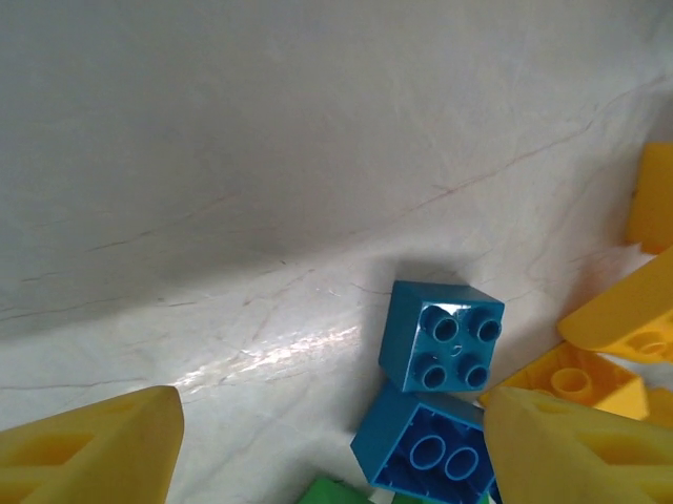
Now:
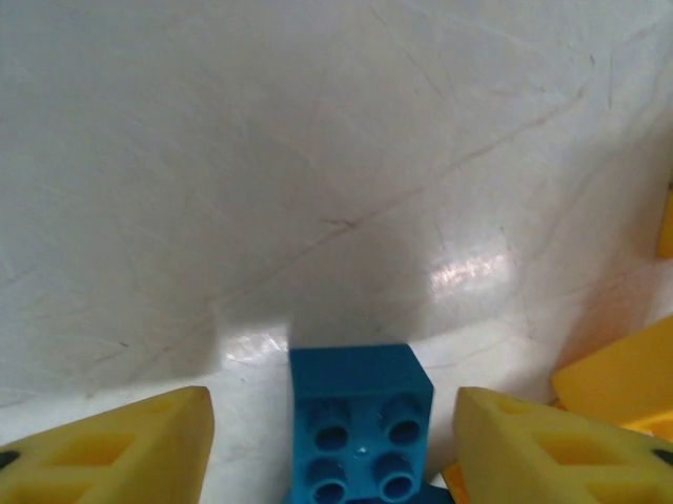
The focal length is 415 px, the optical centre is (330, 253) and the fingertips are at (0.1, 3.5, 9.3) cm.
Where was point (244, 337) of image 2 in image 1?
[366, 266]
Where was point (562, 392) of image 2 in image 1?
[565, 334]
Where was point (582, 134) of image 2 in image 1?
[587, 152]
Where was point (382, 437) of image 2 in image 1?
[472, 336]
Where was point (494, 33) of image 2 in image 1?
[546, 81]
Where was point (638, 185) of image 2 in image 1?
[616, 191]
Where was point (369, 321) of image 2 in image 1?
[449, 265]
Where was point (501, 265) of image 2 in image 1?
[533, 234]
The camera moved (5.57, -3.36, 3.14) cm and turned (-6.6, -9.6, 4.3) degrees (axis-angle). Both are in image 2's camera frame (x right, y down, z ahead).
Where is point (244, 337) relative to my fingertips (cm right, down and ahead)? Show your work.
In image 1: (366, 266)
Lens distortion: small
Corrected for the turn = (366, 266) rotated by (6.6, 9.6, -4.3) degrees = (437, 212)
Parallax in x = 437 − 244 = 193 px
Pixels from centre = 437 − 330 = 107 px
Depth = (focal length × move right − pixels from centre × move ahead) ÷ parallax = (415 × 5.57 − 107 × 3.14) ÷ 193 = (2311.55 − 335.98) ÷ 193 = 1975.57 ÷ 193 = 10.2 cm
Right of the camera = (x − centre x) × depth ÷ focal length = (244 − 330) × 10.2 ÷ 415 = -2.1 cm
Down from the camera = (y − centre y) × depth ÷ focal length = (337 − 253) × 10.2 ÷ 415 = 2.1 cm
Offset = (right, down, depth) − fingertips = (-2.1, 2.1, 10.2) − (0.1, 3.5, 9.3) = (-2.2, -1.4, 0.9) cm
Between the fingers? maybe
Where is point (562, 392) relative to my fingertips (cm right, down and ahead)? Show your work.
In image 1: (565, 334)
Lens distortion: small
Corrected for the turn = (565, 334) rotated by (6.6, 9.6, -4.3) degrees = (667, 270)
Parallax in y = 270 − 392 = -122 px
Pixels from centre = 270 − 253 = 17 px
Depth = (focal length × move down − pixels from centre × move ahead) ÷ parallax = (415 × (-3.36) − 17 × 3.14) ÷ (-122) = (-1394.4 − 53.38) ÷ (-122) = -1447.78 ÷ (-122) = 11.9 cm
Right of the camera = (x − centre x) × depth ÷ focal length = (562 − 330) × 11.9 ÷ 415 = 6.7 cm
Down from the camera = (y − centre y) × depth ÷ focal length = (392 − 253) × 11.9 ÷ 415 = 4.0 cm
Offset = (right, down, depth) − fingertips = (6.7, 4.0, 11.9) − (0.1, 3.5, 9.3) = (6.6, 0.5, 2.6) cm
Between the fingers? no
